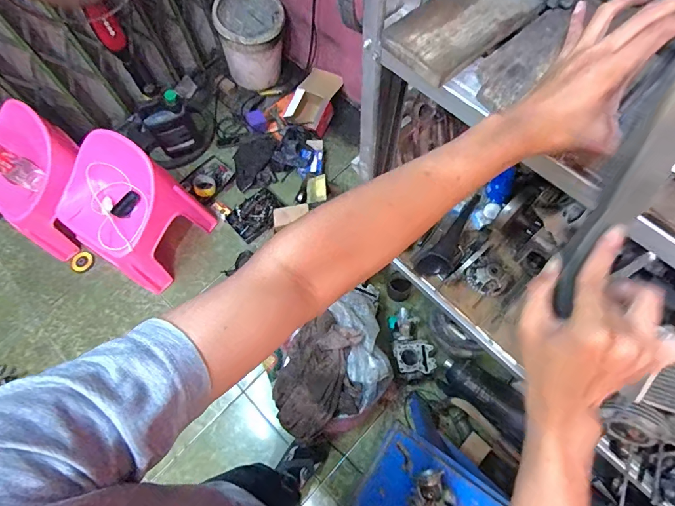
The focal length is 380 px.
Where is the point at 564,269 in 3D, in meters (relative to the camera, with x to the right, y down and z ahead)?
(0.190, 0.014, 0.320)

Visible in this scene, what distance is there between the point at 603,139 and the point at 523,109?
0.075m

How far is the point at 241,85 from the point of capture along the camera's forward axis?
5.548 feet

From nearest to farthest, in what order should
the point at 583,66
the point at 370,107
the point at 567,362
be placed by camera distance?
the point at 567,362, the point at 583,66, the point at 370,107

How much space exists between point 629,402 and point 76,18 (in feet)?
6.202

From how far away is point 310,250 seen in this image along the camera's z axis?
0.316 m

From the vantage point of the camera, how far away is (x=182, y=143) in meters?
1.605

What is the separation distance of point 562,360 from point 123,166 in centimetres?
148.4

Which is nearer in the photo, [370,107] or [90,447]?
[90,447]

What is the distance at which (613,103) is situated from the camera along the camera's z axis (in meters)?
0.336

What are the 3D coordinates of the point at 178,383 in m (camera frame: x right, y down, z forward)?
(-0.101, 0.083, 0.242)

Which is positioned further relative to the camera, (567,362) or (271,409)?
(271,409)

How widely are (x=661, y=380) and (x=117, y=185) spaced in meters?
1.590

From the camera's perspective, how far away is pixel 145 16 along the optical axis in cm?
151.3

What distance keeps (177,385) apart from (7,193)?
5.171 feet

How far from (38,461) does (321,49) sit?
1.687 metres

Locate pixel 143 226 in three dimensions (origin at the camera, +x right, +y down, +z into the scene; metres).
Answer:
(-0.657, -0.090, 1.294)

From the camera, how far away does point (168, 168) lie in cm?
167.5

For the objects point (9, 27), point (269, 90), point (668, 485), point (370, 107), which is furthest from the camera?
point (269, 90)

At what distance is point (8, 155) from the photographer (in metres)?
1.294

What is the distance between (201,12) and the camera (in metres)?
1.713

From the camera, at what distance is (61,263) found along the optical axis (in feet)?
5.001

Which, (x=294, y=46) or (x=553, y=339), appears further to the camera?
(x=294, y=46)
